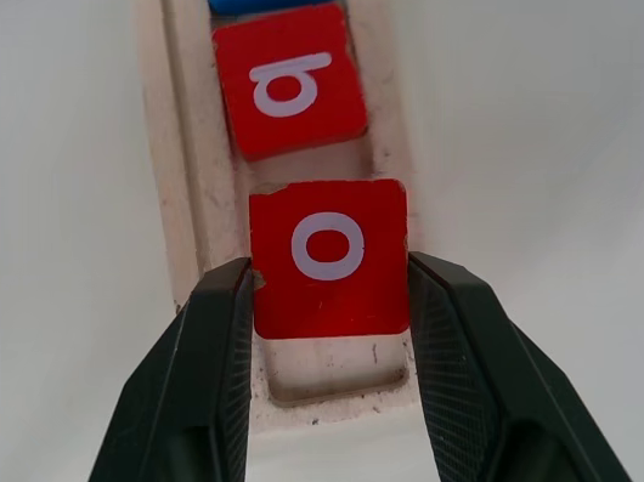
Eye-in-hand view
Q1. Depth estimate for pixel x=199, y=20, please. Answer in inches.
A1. approximately 4.3 inches

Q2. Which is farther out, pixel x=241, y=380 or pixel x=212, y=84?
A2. pixel x=212, y=84

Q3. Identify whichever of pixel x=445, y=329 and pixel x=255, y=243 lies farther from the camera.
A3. pixel x=255, y=243

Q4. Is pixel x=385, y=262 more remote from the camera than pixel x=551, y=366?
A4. yes

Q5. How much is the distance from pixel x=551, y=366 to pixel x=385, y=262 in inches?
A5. approximately 1.5 inches

